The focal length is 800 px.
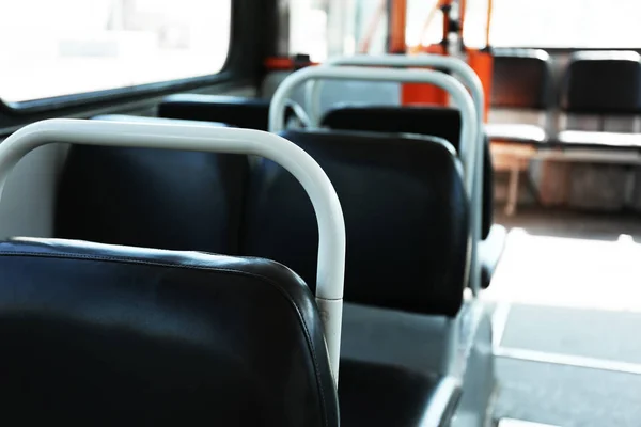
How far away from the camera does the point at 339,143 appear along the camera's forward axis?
5.59 feet

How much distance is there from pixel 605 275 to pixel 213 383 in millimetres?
3182

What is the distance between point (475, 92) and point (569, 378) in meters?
0.99

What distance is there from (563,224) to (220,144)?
154 inches

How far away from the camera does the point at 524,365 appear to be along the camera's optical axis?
2.64 m

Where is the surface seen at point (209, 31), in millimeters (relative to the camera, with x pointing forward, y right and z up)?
(3379, -466, 768)

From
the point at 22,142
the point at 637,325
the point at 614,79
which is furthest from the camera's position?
the point at 614,79

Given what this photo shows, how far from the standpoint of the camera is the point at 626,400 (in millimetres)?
2402

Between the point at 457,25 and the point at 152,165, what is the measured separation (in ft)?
8.00

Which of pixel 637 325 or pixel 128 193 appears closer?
pixel 128 193

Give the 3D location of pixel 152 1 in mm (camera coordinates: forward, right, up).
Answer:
(2898, -609, 767)

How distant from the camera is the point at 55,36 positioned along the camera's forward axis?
7.19ft

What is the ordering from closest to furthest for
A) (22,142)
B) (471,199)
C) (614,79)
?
(22,142), (471,199), (614,79)

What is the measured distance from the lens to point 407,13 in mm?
3875

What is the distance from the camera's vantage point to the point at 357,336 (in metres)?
2.05

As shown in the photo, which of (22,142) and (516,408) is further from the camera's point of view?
(516,408)

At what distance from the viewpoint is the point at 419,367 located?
2080mm

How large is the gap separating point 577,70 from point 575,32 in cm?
28

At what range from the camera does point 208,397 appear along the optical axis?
79cm

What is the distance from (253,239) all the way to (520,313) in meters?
1.75

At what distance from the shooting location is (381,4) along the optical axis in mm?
3871

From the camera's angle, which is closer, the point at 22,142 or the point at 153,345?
the point at 153,345

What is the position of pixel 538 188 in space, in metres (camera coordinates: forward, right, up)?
(5.11, 1.39, 0.16)
